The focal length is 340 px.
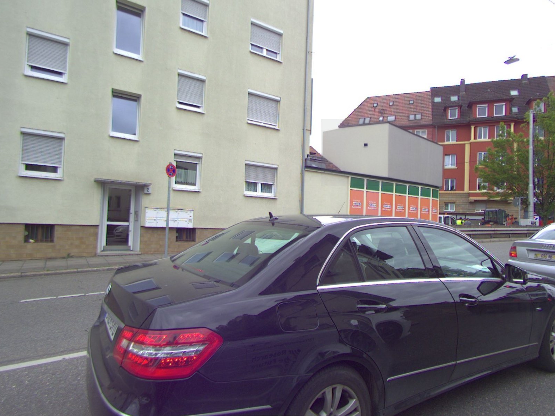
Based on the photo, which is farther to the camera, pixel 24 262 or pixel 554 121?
pixel 554 121

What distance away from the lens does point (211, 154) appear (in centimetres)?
1330

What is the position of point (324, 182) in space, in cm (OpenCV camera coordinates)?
(231, -121, 1664)

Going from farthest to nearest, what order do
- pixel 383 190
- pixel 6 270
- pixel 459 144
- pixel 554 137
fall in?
pixel 459 144, pixel 554 137, pixel 383 190, pixel 6 270

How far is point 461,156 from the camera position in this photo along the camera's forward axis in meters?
47.4

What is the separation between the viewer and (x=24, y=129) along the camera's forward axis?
10.0 m

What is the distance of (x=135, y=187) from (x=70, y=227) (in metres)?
2.35

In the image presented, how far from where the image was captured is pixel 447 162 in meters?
48.2

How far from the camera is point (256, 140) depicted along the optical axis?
47.3ft

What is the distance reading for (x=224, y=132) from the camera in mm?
13618

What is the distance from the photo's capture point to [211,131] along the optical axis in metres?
13.3

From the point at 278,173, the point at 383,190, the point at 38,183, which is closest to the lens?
the point at 38,183

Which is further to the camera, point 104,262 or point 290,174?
point 290,174

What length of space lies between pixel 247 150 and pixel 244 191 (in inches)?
64.9

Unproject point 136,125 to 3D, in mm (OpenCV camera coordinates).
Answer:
(-4913, -2770, 11876)

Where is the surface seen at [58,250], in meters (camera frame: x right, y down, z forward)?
(-6.79, 1.27, 10.49)

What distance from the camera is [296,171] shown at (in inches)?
614

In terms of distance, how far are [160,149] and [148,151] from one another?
41 cm

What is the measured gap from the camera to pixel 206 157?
13194 mm

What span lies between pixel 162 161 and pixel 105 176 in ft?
6.45

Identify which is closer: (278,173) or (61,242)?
(61,242)

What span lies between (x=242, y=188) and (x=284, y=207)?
2.27m

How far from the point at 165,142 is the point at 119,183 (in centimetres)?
210
